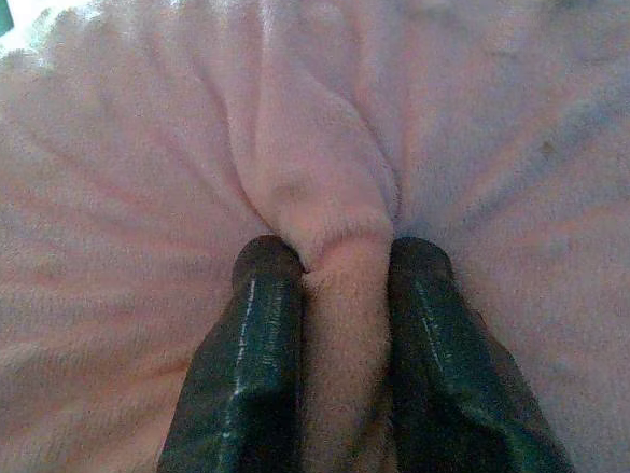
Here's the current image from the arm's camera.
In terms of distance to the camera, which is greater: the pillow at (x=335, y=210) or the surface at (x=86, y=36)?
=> I think the surface at (x=86, y=36).
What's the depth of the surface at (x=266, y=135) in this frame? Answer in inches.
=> Somewhere near 3.9 in.
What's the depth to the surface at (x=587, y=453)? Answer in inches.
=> It's about 2.8 in away.
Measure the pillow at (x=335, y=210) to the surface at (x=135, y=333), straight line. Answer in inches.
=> About 2.0 in apart.
